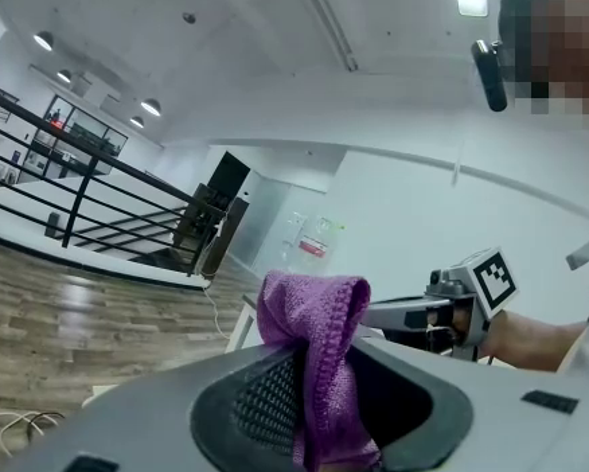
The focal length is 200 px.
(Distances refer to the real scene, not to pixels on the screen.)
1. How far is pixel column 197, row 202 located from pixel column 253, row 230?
approximately 2869mm
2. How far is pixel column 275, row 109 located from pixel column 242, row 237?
approximately 3265mm
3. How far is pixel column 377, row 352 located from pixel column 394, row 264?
approximately 1407mm
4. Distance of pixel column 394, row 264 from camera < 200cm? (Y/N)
Y
